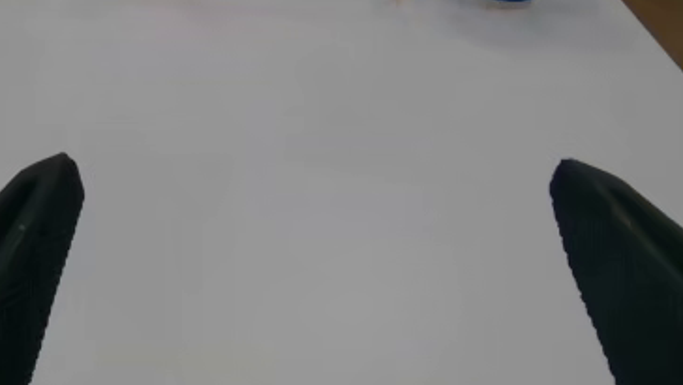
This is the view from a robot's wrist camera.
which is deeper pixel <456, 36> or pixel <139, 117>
Pixel <456, 36>
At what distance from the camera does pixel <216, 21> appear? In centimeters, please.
45.3 cm
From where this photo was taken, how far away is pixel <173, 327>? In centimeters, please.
25.5 cm
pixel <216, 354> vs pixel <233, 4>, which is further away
Pixel <233, 4>
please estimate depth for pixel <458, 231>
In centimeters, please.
32.3 cm
